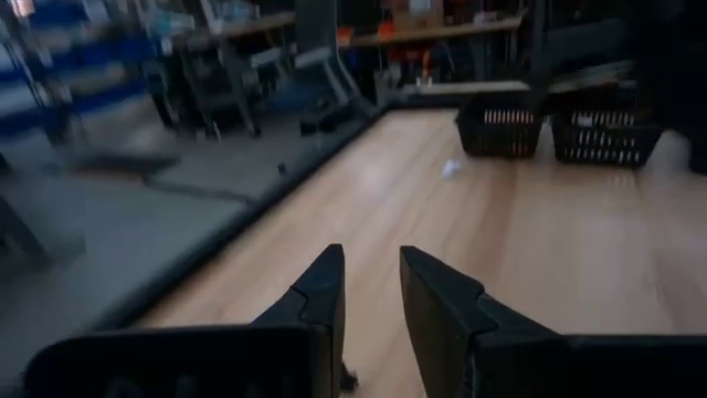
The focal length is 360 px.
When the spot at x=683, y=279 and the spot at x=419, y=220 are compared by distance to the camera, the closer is the spot at x=683, y=279.
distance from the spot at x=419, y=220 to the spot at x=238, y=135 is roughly 3.67 m
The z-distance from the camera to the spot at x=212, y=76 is 3.57 m.
